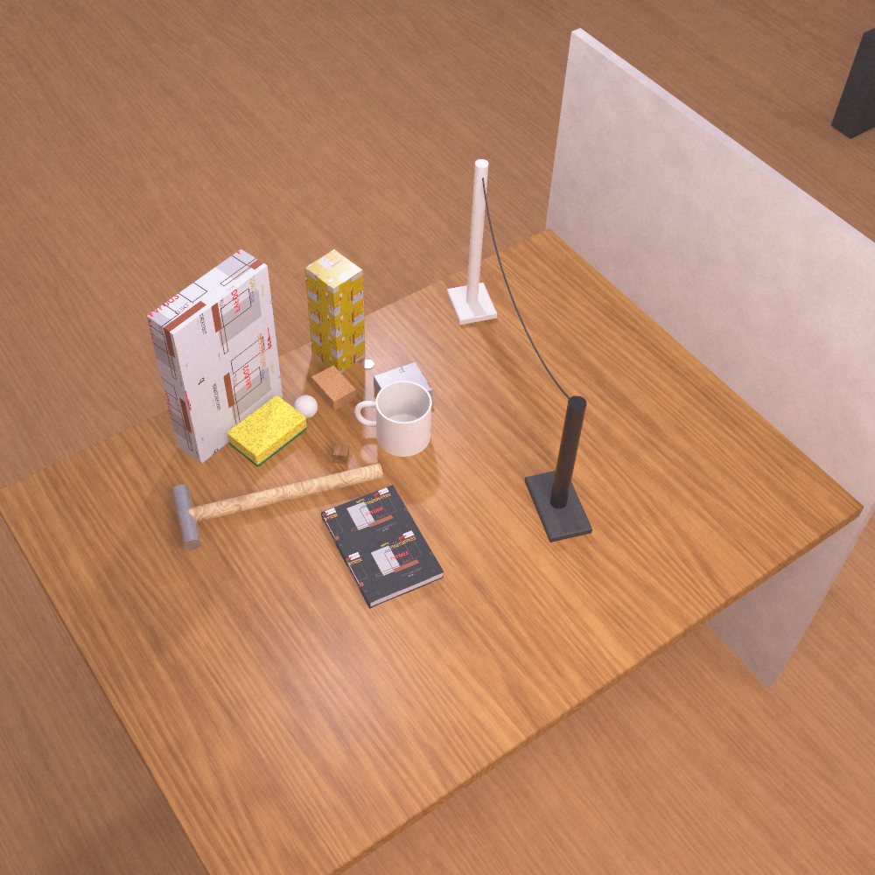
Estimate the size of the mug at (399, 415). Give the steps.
Physical size ≈ 12.2 cm
Edges: (381, 388), (421, 450)
Size in pixels = √((421 − 381)² + (450 − 388)²) = 74 px
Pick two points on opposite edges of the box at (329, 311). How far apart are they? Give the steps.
Physical size ≈ 9.3 cm
Edges: (309, 313), (363, 308)
Size in pixels = √((363 − 309)² + (313 − 308)²) = 54 px
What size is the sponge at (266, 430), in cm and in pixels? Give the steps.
Physical size ≈ 12.0 cm
Edges: (239, 452), (295, 408)
Size in pixels = √((295 − 239)² + (452 − 408)²) = 71 px
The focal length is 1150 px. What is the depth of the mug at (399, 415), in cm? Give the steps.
Depth = focal length × physical size ÷ size in pixels = 1150 × 12.2 ÷ 74 = 189.6 cm
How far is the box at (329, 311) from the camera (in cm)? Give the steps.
Depth = focal length × physical size ÷ size in pixels = 1150 × 9.3 ÷ 54 = 198.1 cm
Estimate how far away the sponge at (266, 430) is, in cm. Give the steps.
Depth = focal length × physical size ÷ size in pixels = 1150 × 12.0 ÷ 71 = 194.4 cm
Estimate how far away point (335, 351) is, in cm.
197.5
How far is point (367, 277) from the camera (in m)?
3.102
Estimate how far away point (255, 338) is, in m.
1.820
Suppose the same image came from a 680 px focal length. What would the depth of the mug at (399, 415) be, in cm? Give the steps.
Depth = focal length × physical size ÷ size in pixels = 680 × 12.2 ÷ 74 = 112.1 cm
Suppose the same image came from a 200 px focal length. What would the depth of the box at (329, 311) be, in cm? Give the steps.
Depth = focal length × physical size ÷ size in pixels = 200 × 9.3 ÷ 54 = 34.4 cm
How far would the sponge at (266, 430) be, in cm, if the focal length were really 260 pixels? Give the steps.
Depth = focal length × physical size ÷ size in pixels = 260 × 12.0 ÷ 71 = 43.9 cm
